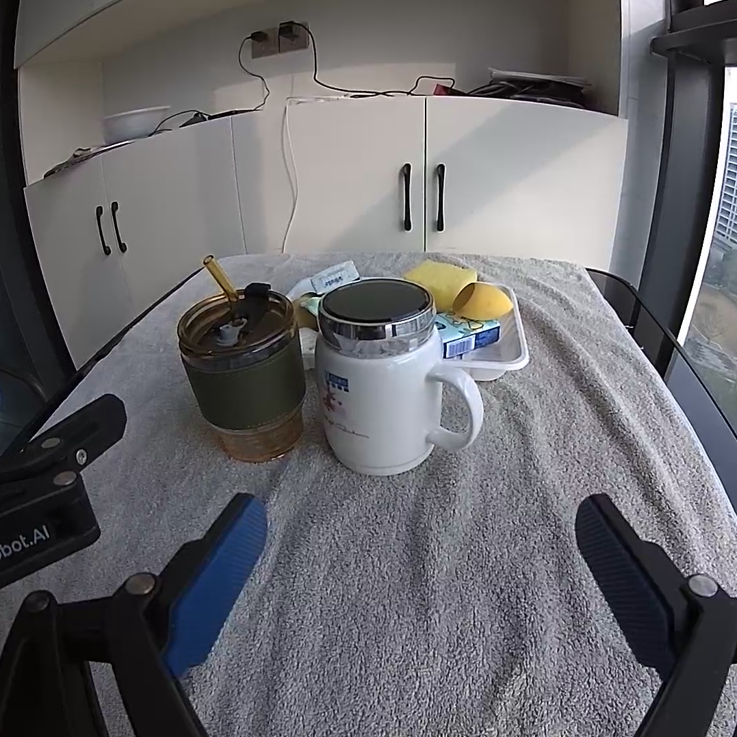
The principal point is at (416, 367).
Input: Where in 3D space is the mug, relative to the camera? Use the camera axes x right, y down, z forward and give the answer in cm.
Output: (-2.3, 0.3, 25.4)
